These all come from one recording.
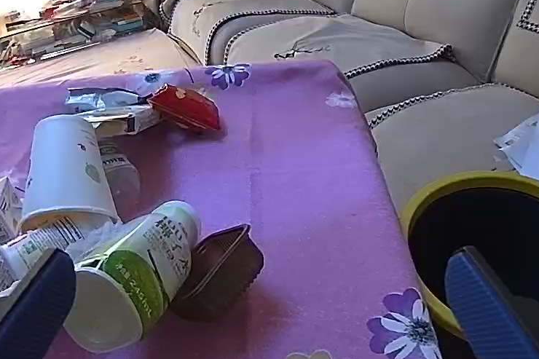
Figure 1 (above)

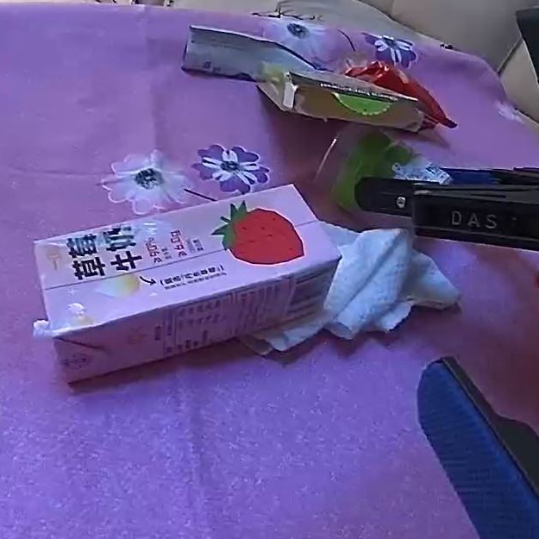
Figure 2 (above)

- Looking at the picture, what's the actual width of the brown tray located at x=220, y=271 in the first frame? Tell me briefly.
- 4.2 cm, roughly.
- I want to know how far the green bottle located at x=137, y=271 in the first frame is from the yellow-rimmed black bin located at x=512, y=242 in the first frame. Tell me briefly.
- Just about 45.0 cm.
